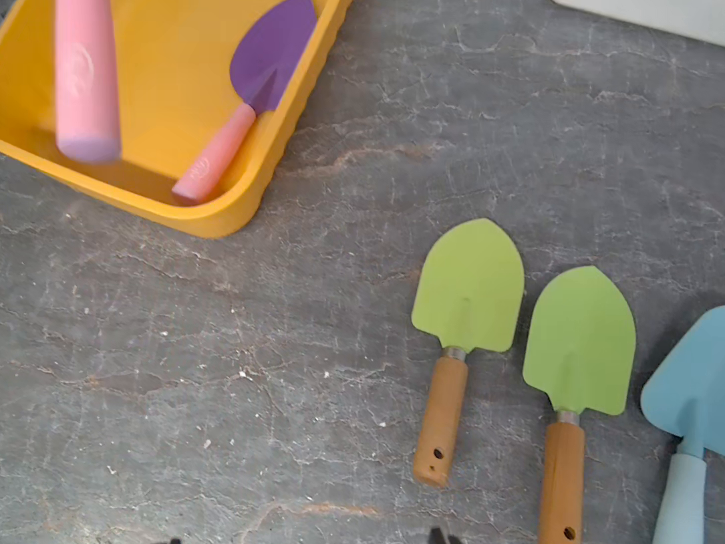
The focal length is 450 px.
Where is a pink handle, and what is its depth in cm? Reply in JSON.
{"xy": [85, 28], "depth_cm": 18.4}
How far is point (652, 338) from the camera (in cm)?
32.4
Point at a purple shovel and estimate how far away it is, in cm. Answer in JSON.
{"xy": [268, 53], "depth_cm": 40.1}
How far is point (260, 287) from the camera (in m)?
0.363
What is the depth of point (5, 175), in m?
0.413
